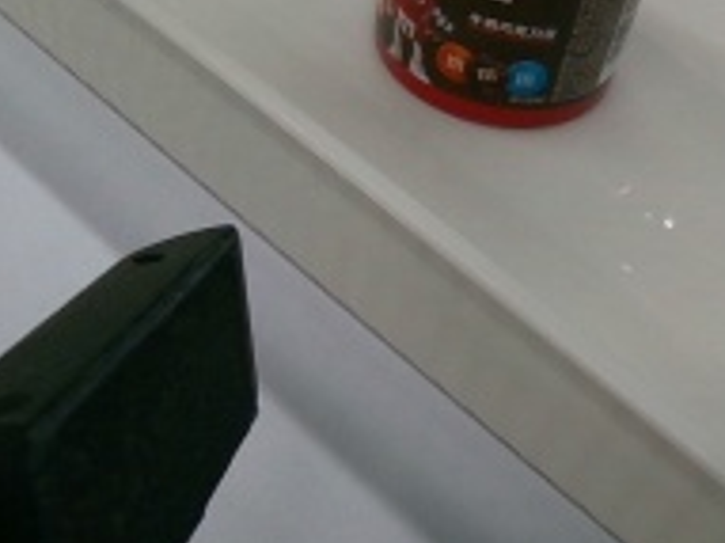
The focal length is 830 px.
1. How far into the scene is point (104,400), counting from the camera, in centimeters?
Approximately 6.9 centimeters.
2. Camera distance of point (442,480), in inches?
Depth: 5.8 inches.
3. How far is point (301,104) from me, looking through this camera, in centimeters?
Point (301,104) sits about 20.1 centimeters away.
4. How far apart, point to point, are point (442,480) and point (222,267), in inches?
Approximately 3.1 inches.
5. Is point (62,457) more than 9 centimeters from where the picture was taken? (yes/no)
No.
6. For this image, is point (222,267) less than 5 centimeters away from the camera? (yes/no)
No.
